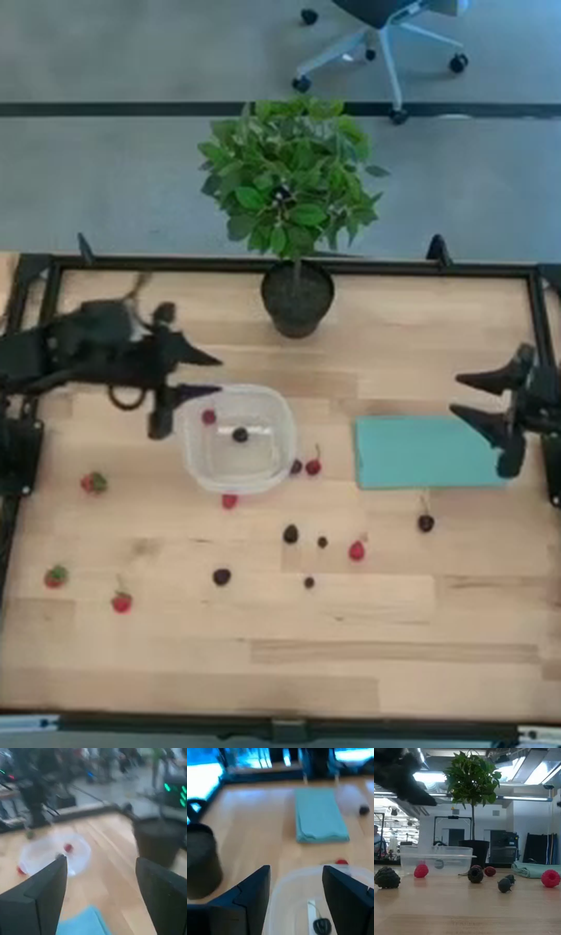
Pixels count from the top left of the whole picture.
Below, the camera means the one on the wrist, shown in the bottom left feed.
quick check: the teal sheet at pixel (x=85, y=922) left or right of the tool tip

left

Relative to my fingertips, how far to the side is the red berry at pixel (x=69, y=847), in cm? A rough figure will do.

left by 6

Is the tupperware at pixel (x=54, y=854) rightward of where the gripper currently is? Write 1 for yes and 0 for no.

0

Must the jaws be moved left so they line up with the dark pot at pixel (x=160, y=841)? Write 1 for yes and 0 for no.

0

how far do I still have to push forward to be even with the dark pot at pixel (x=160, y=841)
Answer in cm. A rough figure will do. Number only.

22

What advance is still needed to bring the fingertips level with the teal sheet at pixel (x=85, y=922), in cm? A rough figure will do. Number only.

10

